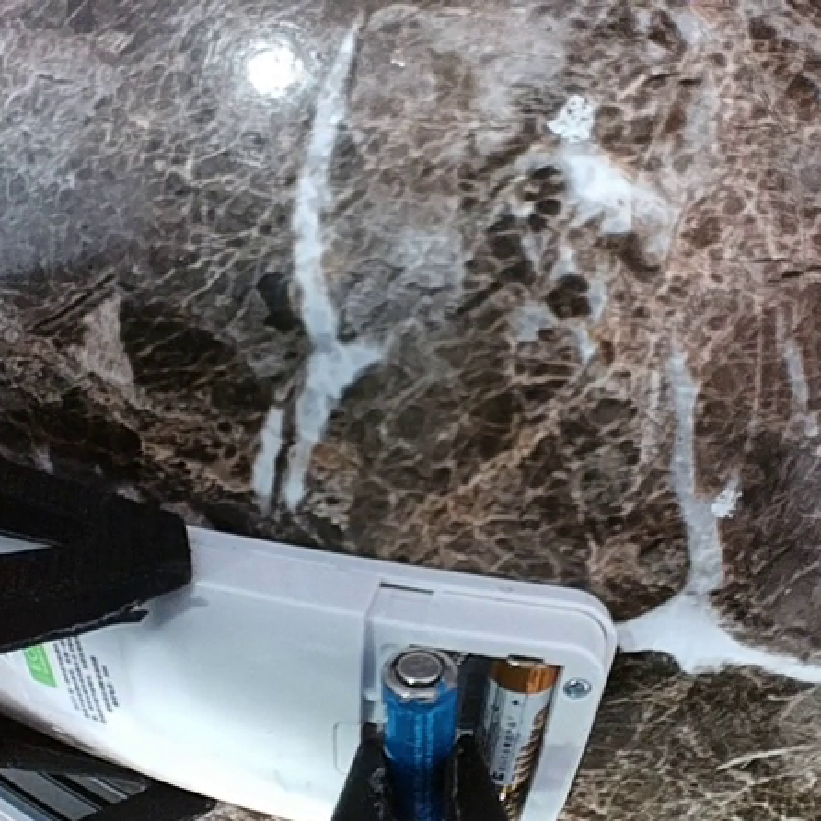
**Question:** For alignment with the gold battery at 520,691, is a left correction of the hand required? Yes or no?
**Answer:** No.

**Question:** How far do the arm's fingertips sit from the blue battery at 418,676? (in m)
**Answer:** Approximately 0.027 metres.

